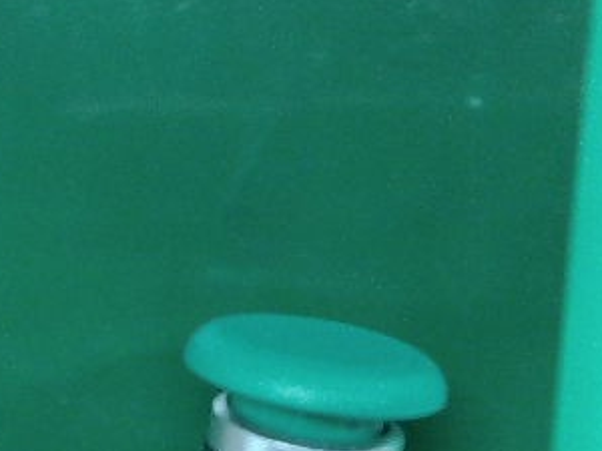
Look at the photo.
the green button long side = 41 millimeters
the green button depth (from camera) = 141 millimeters
